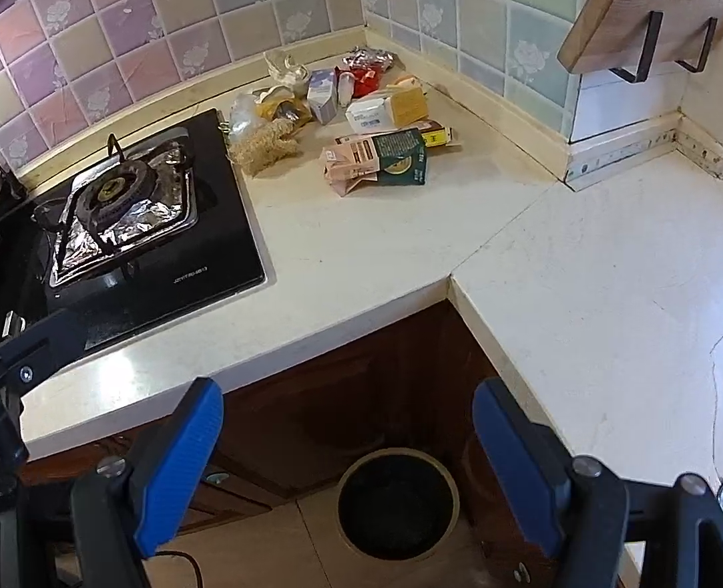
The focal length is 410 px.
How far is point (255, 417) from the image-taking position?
45.4cm

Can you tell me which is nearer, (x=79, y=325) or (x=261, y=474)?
(x=79, y=325)

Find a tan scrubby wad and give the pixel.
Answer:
[262, 143]

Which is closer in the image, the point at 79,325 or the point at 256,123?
the point at 79,325

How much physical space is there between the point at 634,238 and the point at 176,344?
454mm

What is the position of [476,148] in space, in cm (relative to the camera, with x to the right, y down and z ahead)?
(13.8, -17.2, 45.3)

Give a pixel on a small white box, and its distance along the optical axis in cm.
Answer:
[370,111], 40.7 cm

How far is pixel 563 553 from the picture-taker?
2.24 inches

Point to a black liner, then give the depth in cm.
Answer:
(398, 502), 84.9 cm

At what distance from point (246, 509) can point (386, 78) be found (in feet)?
2.91

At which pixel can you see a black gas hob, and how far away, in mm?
(127, 227), 421 mm

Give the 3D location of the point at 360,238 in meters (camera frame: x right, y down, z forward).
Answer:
(-0.001, -0.052, 0.388)

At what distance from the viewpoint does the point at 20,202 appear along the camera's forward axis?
0.54 m

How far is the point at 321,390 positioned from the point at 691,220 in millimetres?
480

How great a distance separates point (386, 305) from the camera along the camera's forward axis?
0.35 meters

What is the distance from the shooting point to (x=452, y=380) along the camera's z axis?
20.73 inches

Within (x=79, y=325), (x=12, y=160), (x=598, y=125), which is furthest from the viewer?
(x=12, y=160)

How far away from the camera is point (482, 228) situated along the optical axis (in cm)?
37.7

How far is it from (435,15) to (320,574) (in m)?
1.13

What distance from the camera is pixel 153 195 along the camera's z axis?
1.479 ft

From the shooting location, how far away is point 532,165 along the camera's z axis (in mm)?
426
